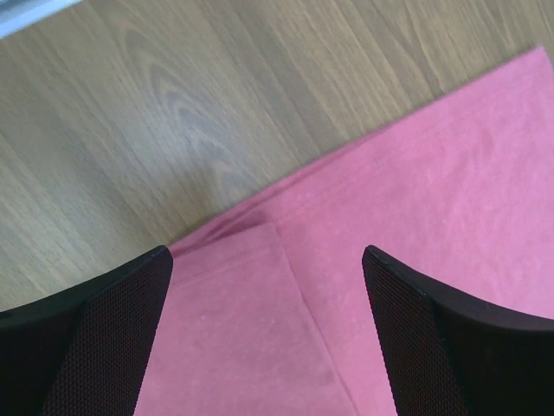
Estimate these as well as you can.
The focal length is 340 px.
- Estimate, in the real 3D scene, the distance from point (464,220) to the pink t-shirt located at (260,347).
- 0.181 meters
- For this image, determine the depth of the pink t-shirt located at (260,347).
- 0.226 meters
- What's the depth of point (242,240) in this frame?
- 0.216 meters
